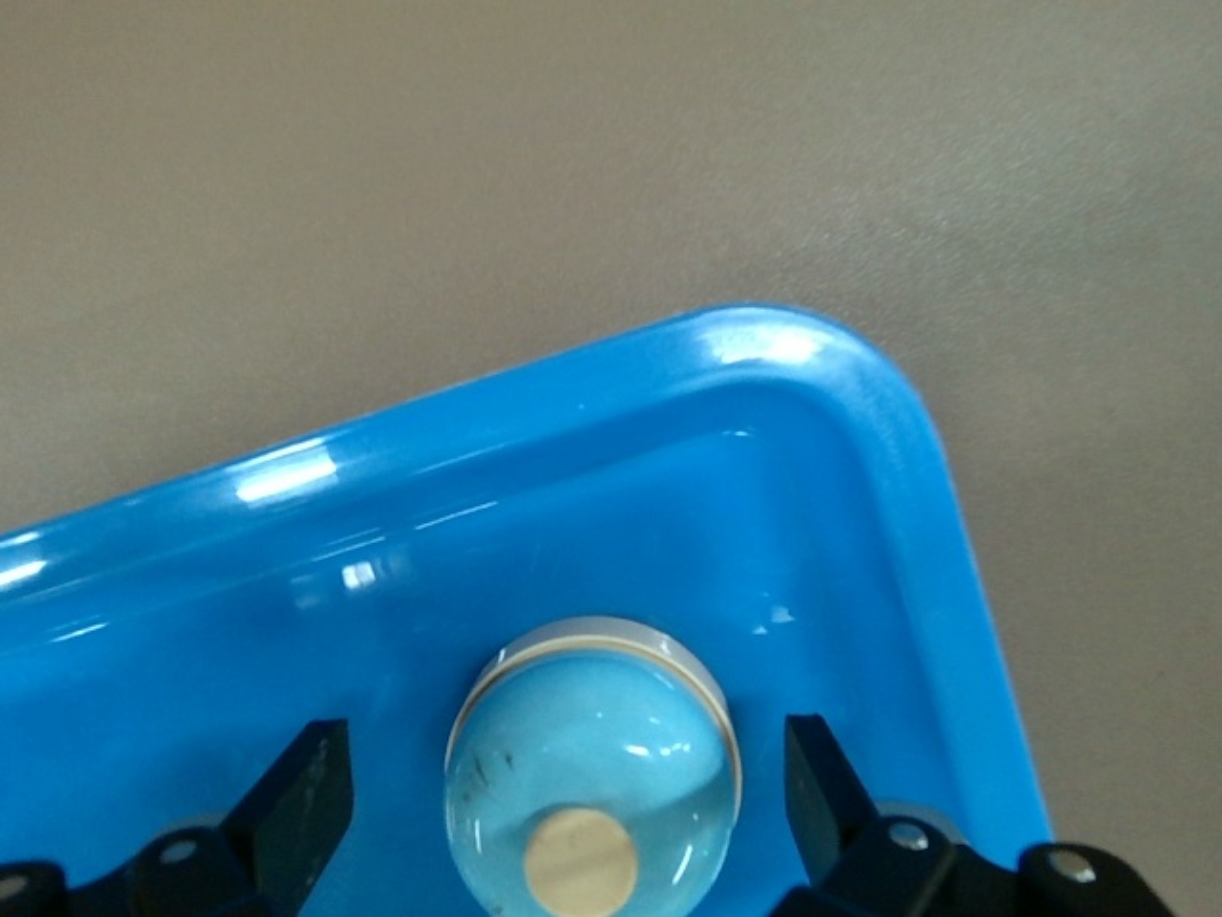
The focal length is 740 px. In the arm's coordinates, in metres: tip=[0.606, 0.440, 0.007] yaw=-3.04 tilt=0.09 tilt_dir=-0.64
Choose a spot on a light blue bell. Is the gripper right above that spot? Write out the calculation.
Light blue bell: pixel (594, 765)
Going straight down, the gripper lands at: (567, 730)
Error right in the image ≈ 0.009 m
Error up in the image ≈ 0.007 m, after correcting for the viewing angle (in raw pixels, the point is below the landing spot)
Image right, in the arm's axes = (cos(yaw), sin(yaw)) = (cos(-3.04), sin(-3.04)) = (-0.995, -0.101)
Image up, in the arm's axes = (-sin(yaw), cos(yaw)) = (0.101, -0.995)
Move = error right * image right + error up * image up = 0.009 * (-0.995, -0.101) + 0.007 * (0.101, -0.995) = (-0.008, -0.008) m
New position = tip + move = (0.606, 0.440) + (-0.008, -0.008) = (0.598, 0.432) m
Length of the move = sqrt((-0.008)^2 + (-0.008)^2) = 0.011 m
Lined up (within 0.02 m)? 0.011 < 0.02, so yes
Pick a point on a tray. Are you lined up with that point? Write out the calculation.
Tray: pixel (573, 476)
Going straight down, the gripper lands at: (567, 730)
Error right in the image ≈ 0.002 m
Error up in the image ≈ 0.057 m
Image right, in the arm's axes = (cos(yaw), sin(yaw)) = (cos(-3.04), sin(-3.04)) = (-0.995, -0.101)
Image up, in the arm's axes = (-sin(yaw), cos(yaw)) = (0.101, -0.995)
Move = error right * image right + error up * image up = 0.002 * (-0.995, -0.101) + 0.057 * (0.101, -0.995) = (0.004, -0.057) m
New position = tip + move = (0.606, 0.440) + (0.004, -0.057) = (0.610, 0.383) m
Length of the move = sqrt(0.004^2 + (-0.057)^2) = 0.057 m
Lined up (within 0.02 m)? 0.057 >= 0.02, so no
